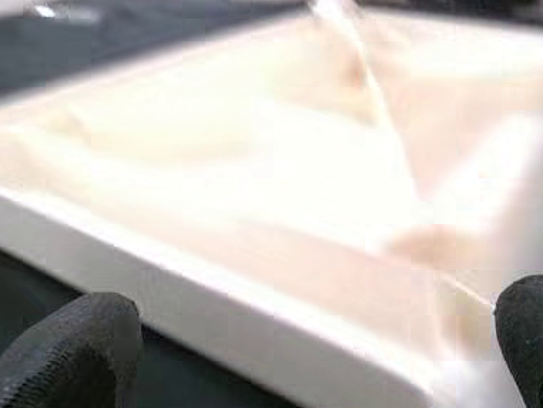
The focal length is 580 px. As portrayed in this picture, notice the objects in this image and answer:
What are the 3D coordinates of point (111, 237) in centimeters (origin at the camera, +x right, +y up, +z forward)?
(-5.9, -1.3, 21.3)

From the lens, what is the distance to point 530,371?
0.088 m

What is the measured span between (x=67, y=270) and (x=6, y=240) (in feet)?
0.152

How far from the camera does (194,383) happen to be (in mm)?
201

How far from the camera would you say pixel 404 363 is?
156 millimetres

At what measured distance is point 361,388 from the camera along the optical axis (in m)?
0.165

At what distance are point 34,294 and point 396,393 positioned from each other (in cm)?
16.6

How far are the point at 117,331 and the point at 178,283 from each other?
0.110 m

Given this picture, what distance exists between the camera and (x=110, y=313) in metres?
0.089

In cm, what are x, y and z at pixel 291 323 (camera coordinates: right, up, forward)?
(0.6, -3.6, 17.4)

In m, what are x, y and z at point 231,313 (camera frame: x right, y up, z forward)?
(-0.013, -0.036, 0.188)

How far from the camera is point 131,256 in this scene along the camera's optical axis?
0.678ft

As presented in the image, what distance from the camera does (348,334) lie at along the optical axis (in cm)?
16.6

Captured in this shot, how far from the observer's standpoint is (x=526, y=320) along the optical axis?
90 millimetres

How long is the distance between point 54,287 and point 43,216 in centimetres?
3.6

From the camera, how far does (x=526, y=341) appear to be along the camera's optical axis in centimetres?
8.9
